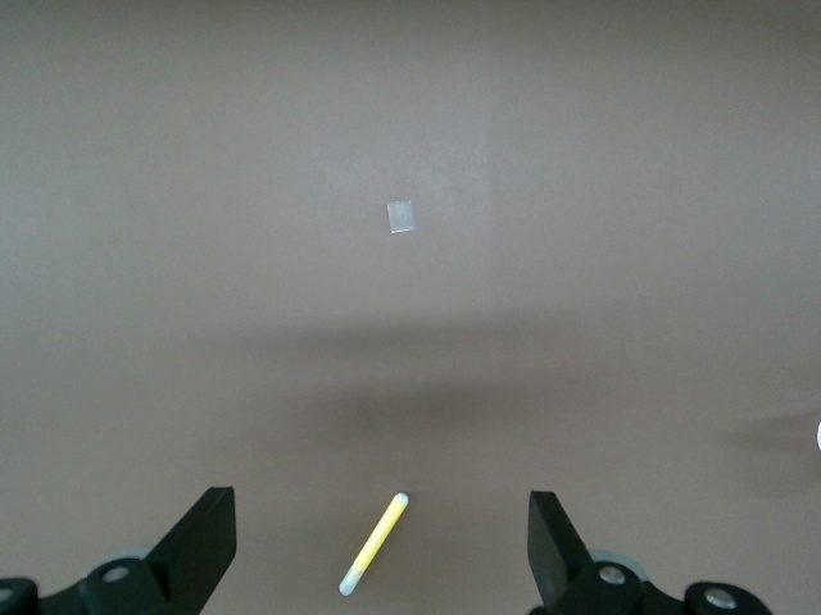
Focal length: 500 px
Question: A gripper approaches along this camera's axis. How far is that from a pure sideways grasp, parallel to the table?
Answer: roughly 83 deg

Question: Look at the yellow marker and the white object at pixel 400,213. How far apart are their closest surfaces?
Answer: roughly 27.8 centimeters

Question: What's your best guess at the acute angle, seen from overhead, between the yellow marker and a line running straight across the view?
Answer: roughly 60 deg

